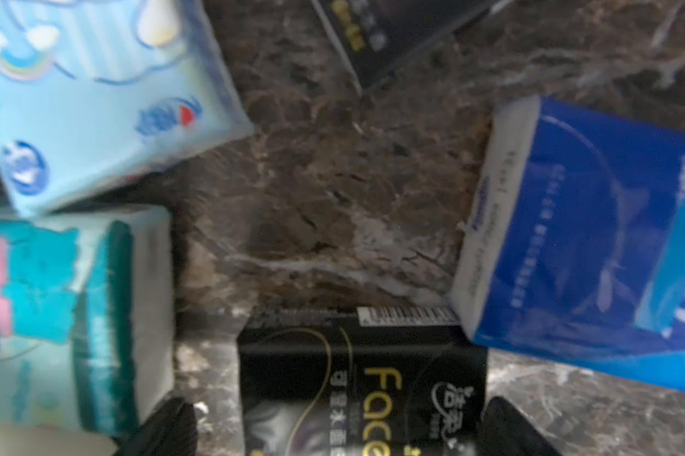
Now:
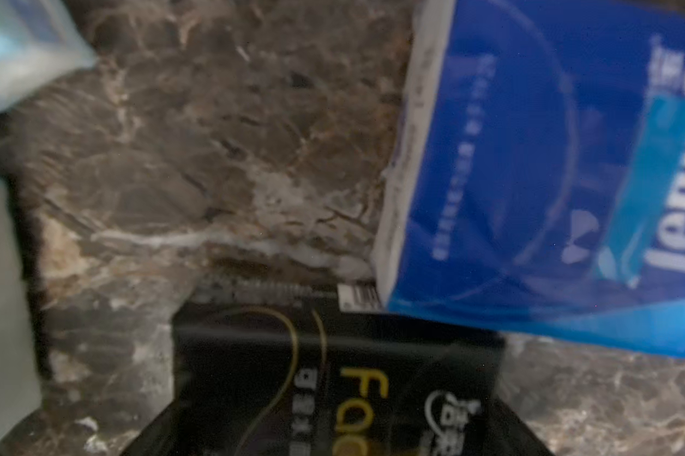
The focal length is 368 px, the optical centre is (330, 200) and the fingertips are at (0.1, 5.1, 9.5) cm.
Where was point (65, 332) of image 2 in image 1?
[195, 331]
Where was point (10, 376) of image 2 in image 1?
[159, 362]
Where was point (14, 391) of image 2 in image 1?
[160, 374]
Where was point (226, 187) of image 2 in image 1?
[333, 227]
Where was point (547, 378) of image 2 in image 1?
[586, 406]
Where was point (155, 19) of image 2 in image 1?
[295, 99]
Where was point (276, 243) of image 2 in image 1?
[368, 273]
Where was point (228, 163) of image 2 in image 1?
[337, 208]
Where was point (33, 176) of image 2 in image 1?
[188, 209]
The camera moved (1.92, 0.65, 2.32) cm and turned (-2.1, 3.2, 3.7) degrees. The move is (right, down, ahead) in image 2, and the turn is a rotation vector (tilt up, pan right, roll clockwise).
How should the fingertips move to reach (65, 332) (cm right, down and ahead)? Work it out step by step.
In image 1: (195, 331)
Lens distortion: small
Without the rotation = (195, 331) rotated by (2.1, -3.2, -3.7) degrees = (182, 328)
Disparity in x = 182 - 65 = 117 px
Pixels from centre = 182 - 330 = -148 px
Depth = (focal length * move right - pixels from centre * move ahead) / disparity = (368 * 1.92 - (-148) * 2.32) / 117 = (706.56 - (-343.36)) / 117 = 1049.92 / 117 = 9.0 cm
Right of the camera ≈ -6.5 cm
Down from the camera ≈ 3.0 cm
Offset = (right, down, depth) - fingertips = (-6.5, 3.0, 9.0) - (0.1, 5.1, 9.5) = (-6.6, -2.1, -0.5) cm
Between the fingers? no
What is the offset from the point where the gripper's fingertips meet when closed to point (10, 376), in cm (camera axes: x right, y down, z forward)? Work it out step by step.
In image 1: (159, 362)
Lens distortion: small
Without the rotation = (159, 362) rotated by (2.1, -3.2, -3.7) degrees = (147, 362)
Disparity in x = 147 - 10 = 137 px
Pixels from centre = 147 - 330 = -183 px
Depth = (focal length * move right - pixels from centre * move ahead) / disparity = (368 * 1.92 - (-183) * 2.32) / 137 = (706.56 - (-424.56)) / 137 = 1131.12 / 137 = 8.3 cm
Right of the camera ≈ -7.2 cm
Down from the camera ≈ 3.7 cm
Offset = (right, down, depth) - fingertips = (-7.2, 3.7, 8.3) - (0.1, 5.1, 9.5) = (-7.3, -1.4, -1.2) cm
Between the fingers? no
